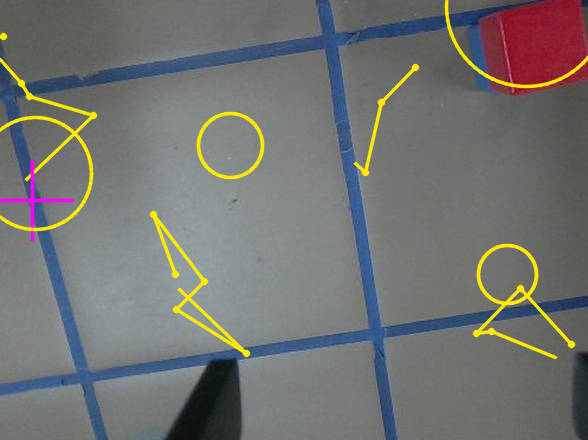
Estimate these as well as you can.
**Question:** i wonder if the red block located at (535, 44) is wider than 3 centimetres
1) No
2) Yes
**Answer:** 2

